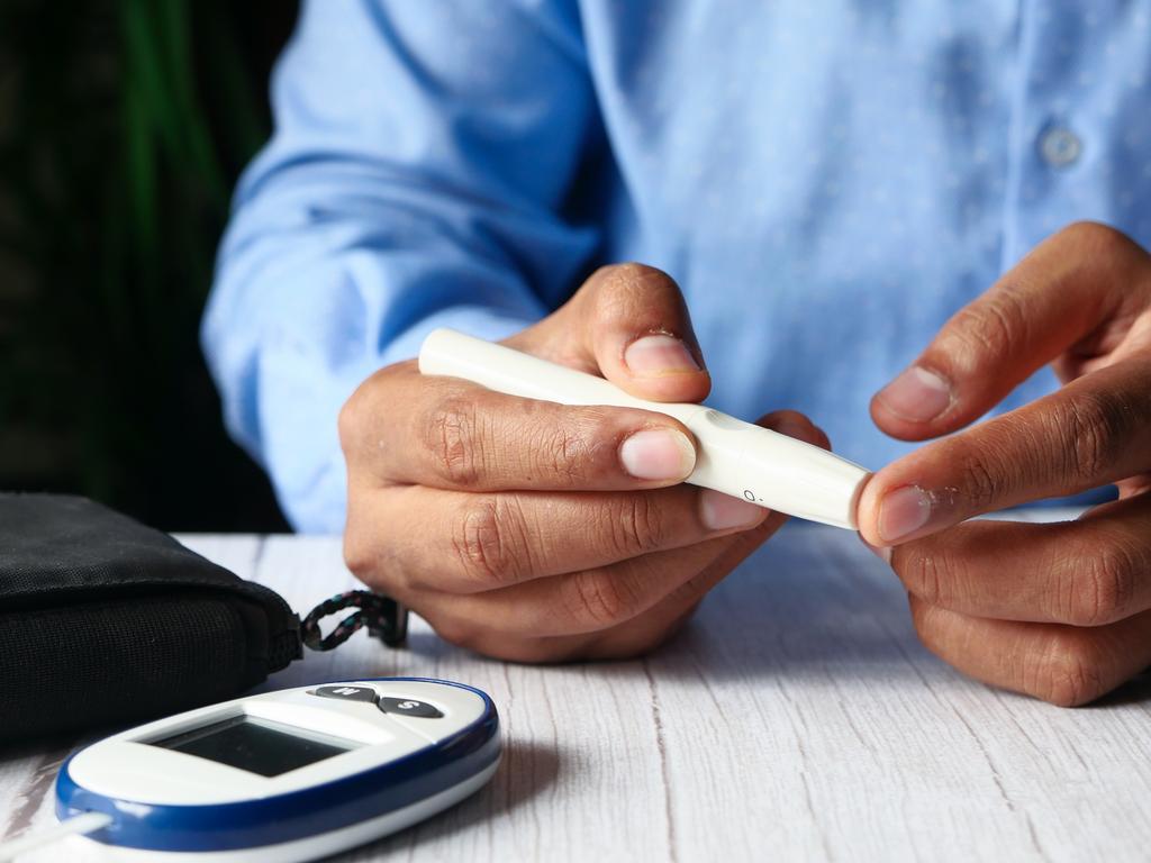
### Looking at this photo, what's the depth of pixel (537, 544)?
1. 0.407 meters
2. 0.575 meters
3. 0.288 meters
1. 0.407 meters

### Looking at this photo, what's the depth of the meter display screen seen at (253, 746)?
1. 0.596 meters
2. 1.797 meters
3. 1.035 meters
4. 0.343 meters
4. 0.343 meters

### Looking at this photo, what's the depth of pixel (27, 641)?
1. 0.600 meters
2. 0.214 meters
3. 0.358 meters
3. 0.358 meters

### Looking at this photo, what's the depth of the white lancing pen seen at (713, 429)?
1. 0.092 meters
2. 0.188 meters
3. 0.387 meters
3. 0.387 meters

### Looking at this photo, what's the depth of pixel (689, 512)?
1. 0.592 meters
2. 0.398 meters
2. 0.398 meters

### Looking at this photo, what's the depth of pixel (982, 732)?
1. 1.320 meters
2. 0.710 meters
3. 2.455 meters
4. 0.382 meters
4. 0.382 meters

